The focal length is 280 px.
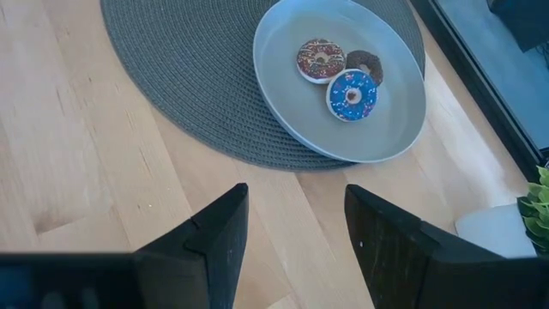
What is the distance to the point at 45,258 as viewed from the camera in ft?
0.119

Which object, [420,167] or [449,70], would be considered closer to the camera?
[420,167]

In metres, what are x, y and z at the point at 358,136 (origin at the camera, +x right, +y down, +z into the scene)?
(0.085, -0.018, 0.279)

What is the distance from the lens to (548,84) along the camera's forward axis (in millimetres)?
2240

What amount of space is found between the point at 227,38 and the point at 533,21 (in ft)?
10.190

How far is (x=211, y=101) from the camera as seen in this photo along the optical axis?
247 millimetres

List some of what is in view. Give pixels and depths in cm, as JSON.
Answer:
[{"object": "light grey plate", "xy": [377, 129], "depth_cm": 29.0}]

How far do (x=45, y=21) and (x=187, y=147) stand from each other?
15.6cm

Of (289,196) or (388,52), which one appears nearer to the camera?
(289,196)

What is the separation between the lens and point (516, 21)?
2.341m

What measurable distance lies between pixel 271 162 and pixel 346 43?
0.583 ft

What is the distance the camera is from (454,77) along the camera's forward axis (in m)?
0.372

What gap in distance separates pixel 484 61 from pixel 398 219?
8.672 feet

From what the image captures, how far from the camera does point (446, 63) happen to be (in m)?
0.376

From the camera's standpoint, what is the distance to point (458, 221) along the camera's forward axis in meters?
0.289

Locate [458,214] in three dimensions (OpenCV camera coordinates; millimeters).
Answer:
(198, 63, 294)

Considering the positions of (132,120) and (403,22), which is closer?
(132,120)

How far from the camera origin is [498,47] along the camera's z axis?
7.233 feet
